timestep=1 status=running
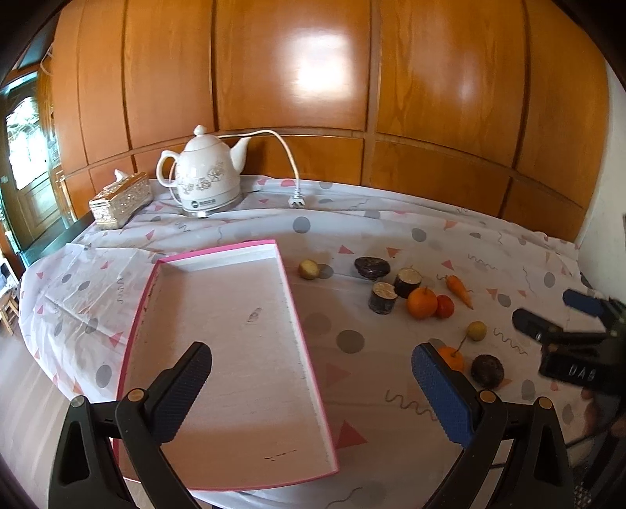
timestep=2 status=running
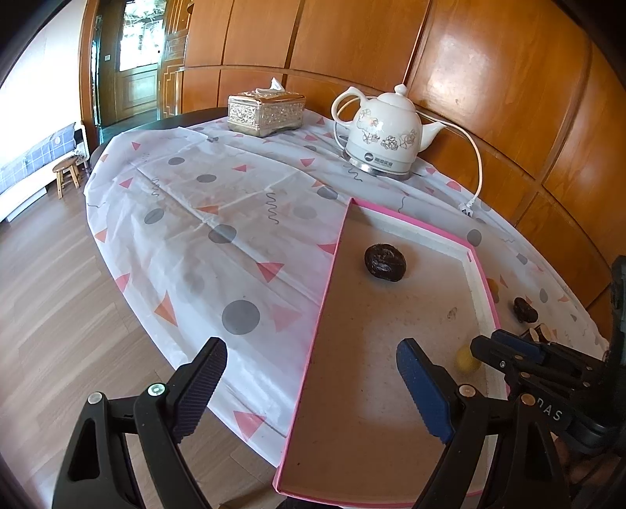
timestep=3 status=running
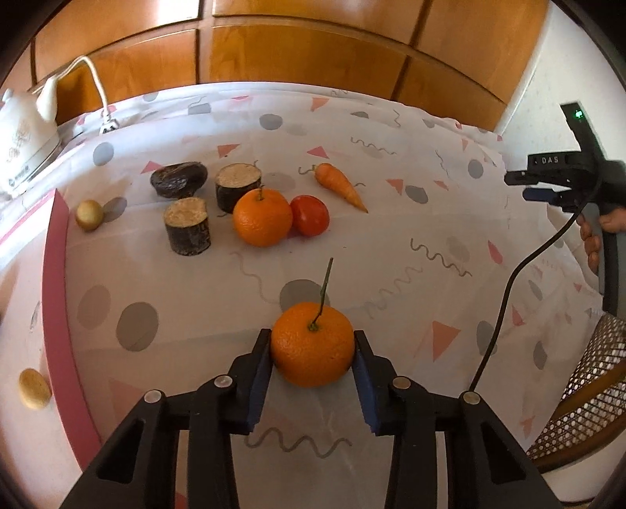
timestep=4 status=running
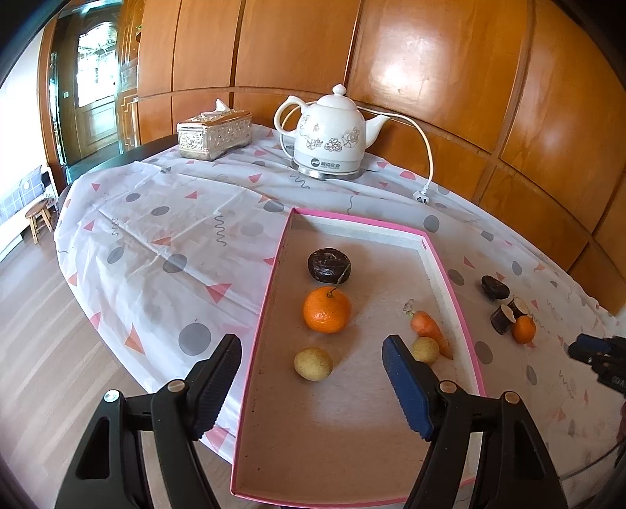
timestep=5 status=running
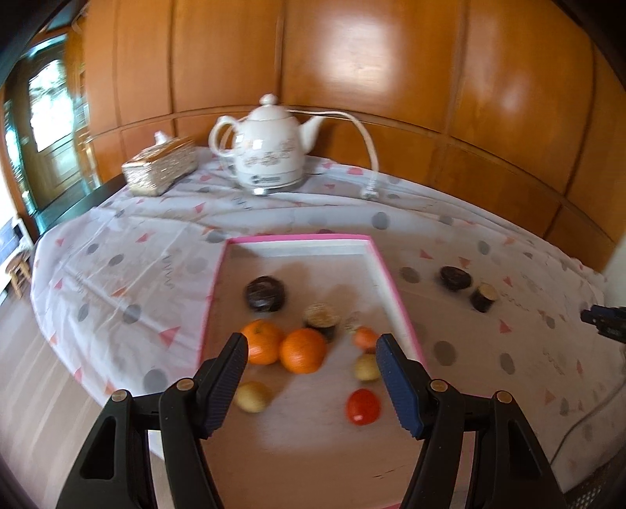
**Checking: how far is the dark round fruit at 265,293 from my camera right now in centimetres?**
Approx. 24.0 centimetres

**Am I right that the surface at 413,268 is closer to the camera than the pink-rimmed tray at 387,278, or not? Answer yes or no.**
No

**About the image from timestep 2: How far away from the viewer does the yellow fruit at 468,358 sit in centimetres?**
Approx. 17.0 centimetres

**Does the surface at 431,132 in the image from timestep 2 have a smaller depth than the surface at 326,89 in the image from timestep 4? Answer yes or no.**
Yes

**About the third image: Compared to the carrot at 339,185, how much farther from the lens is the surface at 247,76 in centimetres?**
Approx. 10.5 centimetres

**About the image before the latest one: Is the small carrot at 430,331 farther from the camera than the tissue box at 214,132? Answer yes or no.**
No

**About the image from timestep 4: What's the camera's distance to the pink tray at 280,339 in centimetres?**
Approx. 19.7 centimetres

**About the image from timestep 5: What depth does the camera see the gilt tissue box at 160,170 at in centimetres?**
Approx. 44.1 centimetres

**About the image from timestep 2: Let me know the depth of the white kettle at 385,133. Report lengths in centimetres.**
Approx. 37.5 centimetres

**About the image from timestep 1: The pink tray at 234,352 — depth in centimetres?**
Approx. 23.2 centimetres

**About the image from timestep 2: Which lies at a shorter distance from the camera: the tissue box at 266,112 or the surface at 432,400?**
The surface at 432,400

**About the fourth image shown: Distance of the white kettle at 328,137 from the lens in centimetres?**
Approx. 39.7 centimetres

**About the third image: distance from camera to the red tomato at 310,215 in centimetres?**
Approx. 15.9 centimetres

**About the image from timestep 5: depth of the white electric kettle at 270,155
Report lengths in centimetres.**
Approx. 40.1 centimetres

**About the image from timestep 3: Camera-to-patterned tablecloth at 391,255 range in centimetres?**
Approx. 18.1 centimetres

